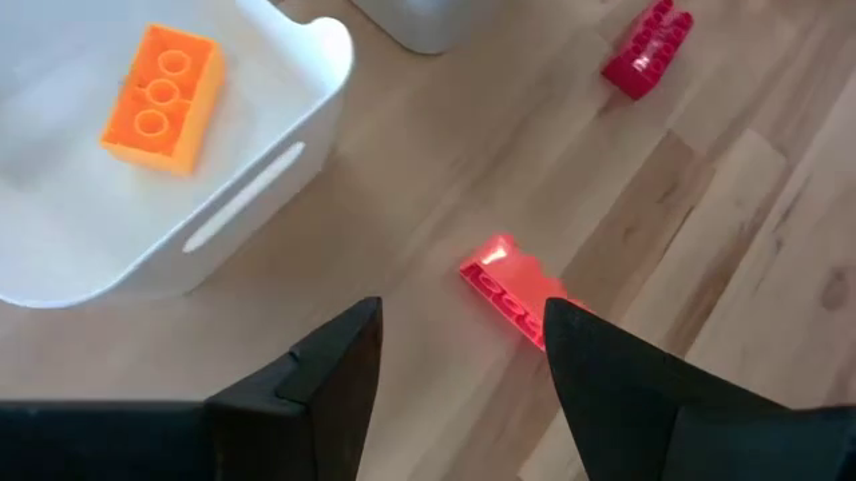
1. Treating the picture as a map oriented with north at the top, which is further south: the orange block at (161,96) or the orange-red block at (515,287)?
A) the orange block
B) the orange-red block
B
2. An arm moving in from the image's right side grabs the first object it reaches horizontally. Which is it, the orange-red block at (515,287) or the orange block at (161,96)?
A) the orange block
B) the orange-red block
B
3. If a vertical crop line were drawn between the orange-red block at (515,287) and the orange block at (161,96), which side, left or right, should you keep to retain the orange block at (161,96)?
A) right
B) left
B
